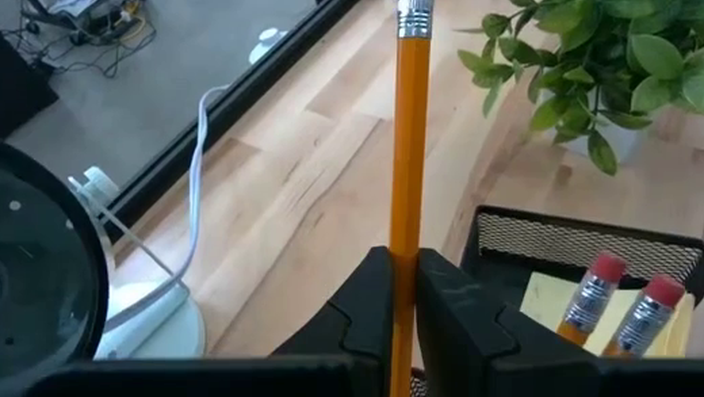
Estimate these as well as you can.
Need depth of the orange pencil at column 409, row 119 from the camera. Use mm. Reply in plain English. Roughly 93 mm.
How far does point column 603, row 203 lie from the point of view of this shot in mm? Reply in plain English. I'd estimate 270 mm.
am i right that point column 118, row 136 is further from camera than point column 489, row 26 Yes
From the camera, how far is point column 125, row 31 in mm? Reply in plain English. Approximately 2435 mm.
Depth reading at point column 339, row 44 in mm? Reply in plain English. Estimated at 454 mm.
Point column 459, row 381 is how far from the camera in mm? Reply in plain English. I'd say 67 mm.
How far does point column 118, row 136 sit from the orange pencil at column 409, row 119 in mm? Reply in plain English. The distance is about 2009 mm.
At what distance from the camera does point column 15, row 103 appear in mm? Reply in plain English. About 2012 mm from the camera.
